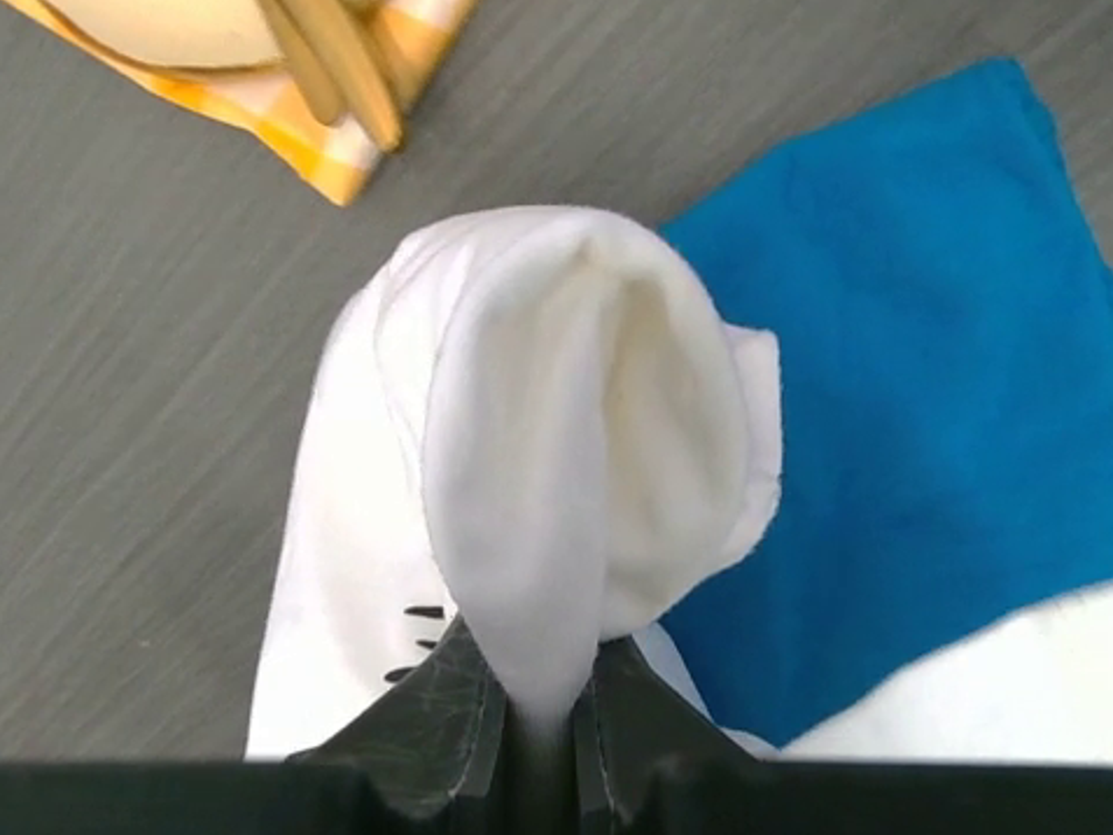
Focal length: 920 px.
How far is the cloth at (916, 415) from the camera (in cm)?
24.6
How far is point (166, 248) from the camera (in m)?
0.360
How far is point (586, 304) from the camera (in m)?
0.112
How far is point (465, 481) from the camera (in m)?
0.115
